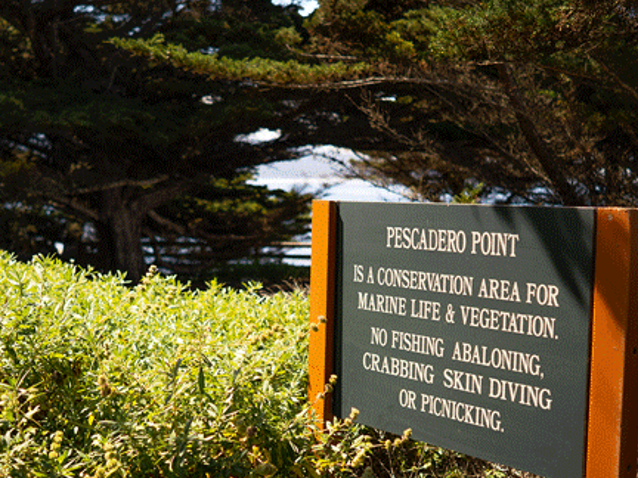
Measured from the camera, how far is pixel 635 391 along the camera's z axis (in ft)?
7.88

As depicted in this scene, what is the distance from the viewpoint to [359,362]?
3.09 meters

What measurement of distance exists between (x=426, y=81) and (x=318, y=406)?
17.6 ft

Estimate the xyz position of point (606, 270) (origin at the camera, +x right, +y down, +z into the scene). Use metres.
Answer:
(0.83, 0.09, 2.42)

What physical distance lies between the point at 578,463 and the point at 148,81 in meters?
12.1

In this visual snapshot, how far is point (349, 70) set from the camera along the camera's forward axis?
8.27 metres

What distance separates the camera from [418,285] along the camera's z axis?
294cm

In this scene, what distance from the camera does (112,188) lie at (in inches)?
534

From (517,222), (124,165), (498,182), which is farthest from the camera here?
(124,165)

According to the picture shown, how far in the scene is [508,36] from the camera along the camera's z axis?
4717mm

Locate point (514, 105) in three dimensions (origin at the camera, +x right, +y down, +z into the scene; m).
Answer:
(1.75, -1.20, 7.53)

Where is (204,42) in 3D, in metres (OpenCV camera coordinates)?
(-1.72, -2.94, 12.19)

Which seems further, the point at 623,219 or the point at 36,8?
the point at 36,8

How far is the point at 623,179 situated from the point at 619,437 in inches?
259

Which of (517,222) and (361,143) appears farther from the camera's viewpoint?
(361,143)

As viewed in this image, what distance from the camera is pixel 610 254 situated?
2.42m

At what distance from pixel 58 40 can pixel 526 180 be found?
8330mm

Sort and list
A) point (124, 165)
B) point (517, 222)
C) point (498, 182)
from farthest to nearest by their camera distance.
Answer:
point (124, 165) > point (498, 182) > point (517, 222)

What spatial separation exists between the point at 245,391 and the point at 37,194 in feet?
34.7

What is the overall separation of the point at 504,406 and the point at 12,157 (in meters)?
12.0

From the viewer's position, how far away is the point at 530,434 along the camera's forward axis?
2.56 m

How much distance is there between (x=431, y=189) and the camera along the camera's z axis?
488 inches

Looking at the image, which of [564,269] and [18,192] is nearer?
[564,269]
